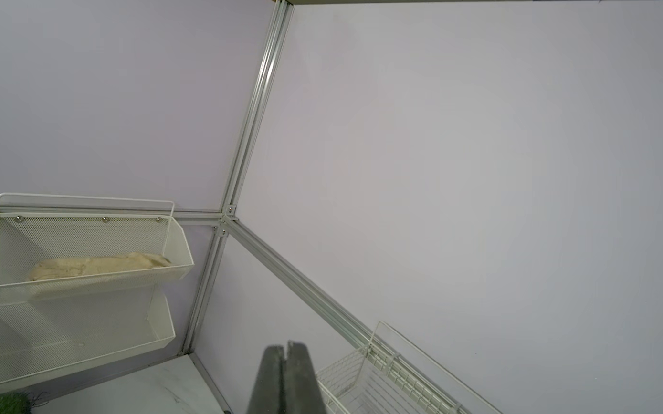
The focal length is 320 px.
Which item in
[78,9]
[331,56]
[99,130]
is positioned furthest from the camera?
[331,56]

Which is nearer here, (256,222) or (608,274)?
(608,274)

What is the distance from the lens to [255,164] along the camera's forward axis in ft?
2.684

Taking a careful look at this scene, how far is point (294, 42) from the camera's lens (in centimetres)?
74.2

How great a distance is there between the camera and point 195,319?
0.916 meters

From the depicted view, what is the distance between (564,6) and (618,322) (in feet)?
1.207

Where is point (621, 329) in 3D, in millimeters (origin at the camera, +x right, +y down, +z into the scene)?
(322, 127, 433)

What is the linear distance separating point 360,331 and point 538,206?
335mm

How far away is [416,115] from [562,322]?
0.329m

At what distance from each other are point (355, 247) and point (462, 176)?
8.78 inches

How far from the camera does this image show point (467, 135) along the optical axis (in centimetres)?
52.4

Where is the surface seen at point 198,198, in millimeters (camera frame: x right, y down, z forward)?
(-347, -20, 787)

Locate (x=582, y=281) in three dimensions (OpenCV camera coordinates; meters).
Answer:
(0.297, 0.081, 0.451)

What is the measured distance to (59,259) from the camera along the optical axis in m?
0.554

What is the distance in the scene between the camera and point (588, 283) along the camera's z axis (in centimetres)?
44.8

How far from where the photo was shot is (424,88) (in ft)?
1.842

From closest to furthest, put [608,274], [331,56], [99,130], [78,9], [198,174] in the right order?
[608,274] → [78,9] → [99,130] → [331,56] → [198,174]

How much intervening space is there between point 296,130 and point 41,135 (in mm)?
498

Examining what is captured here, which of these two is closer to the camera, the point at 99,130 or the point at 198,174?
the point at 99,130

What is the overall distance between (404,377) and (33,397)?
2.453 feet

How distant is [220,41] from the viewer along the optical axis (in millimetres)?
684

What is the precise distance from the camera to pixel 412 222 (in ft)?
1.881

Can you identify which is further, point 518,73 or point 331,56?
point 331,56
